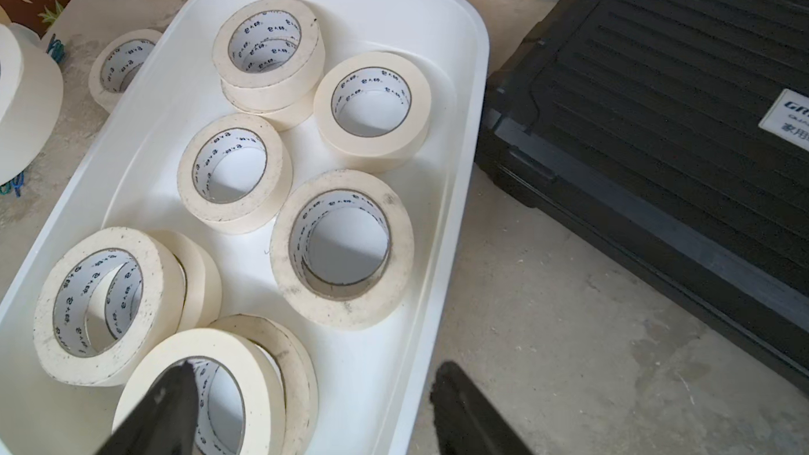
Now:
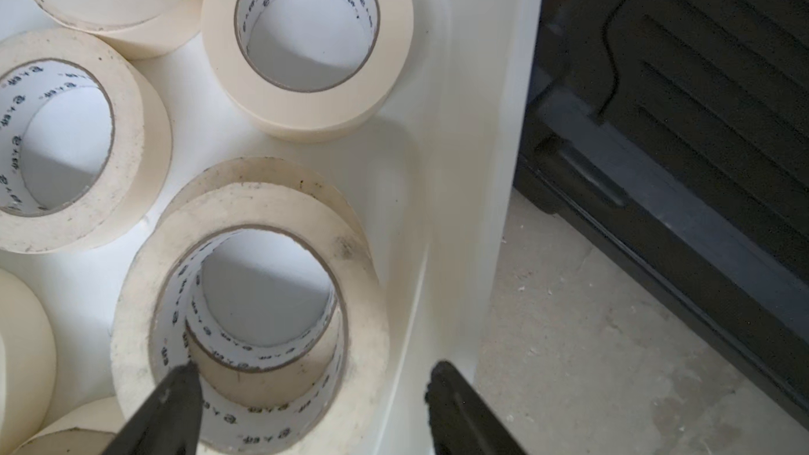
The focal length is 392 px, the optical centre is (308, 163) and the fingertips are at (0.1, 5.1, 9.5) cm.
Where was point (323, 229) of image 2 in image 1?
[378, 190]
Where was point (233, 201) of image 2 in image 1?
[331, 178]
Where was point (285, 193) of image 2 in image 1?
[358, 174]
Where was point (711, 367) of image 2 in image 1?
[676, 318]
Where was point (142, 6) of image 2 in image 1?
[285, 98]
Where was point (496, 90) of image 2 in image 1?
[464, 119]
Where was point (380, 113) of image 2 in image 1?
[417, 155]
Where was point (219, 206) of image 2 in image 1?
[324, 181]
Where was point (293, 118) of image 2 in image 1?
[361, 151]
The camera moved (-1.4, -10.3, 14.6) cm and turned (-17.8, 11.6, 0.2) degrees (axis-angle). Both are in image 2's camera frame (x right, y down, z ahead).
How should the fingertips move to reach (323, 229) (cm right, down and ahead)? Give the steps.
Match in image 1: (378, 190)
Lens distortion: small
With the camera's turn undone = (378, 190) rotated by (17.8, -11.6, -0.2) degrees = (298, 66)
Shift in y = 66 - 229 = -163 px
Pixels from centre = 66 - 163 = -97 px
Depth = (focal length * move down - pixels from centre * move ahead) / shift = (392 * (-10.3) - (-97) * 14.6) / (-163) = (-4037.6 - (-1416.2)) / (-163) = -2621.4 / (-163) = 16.1 cm
Right of the camera ≈ 0.6 cm
Down from the camera ≈ 2.5 cm
Offset = (right, down, depth) - fingertips = (0.6, 2.5, 16.1) - (0.1, 5.1, 9.5) = (0.5, -2.6, 6.6) cm
If I closed now, would that point be between the fingertips? no
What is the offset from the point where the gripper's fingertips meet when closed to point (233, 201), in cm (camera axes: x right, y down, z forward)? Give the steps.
Match in image 1: (331, 178)
Lens distortion: small
With the camera's turn undone = (331, 178) rotated by (17.8, -11.6, -0.2) degrees = (250, 53)
Shift in y = 53 - 201 = -148 px
Pixels from centre = 53 - 163 = -110 px
Depth = (focal length * move down - pixels from centre * move ahead) / shift = (392 * (-10.3) - (-110) * 14.6) / (-148) = (-4037.6 - (-1606)) / (-148) = -2431.6 / (-148) = 16.4 cm
Right of the camera = (x - centre x) * depth / focal length = (233 - 308) * 16.4 / 392 = -3.1 cm
Down from the camera = (y - centre y) * depth / focal length = (201 - 163) * 16.4 / 392 = 1.6 cm
Offset = (right, down, depth) - fingertips = (-3.1, 1.6, 16.4) - (0.1, 5.1, 9.5) = (-3.2, -3.5, 6.9) cm
If I closed now, would that point be between the fingertips? no
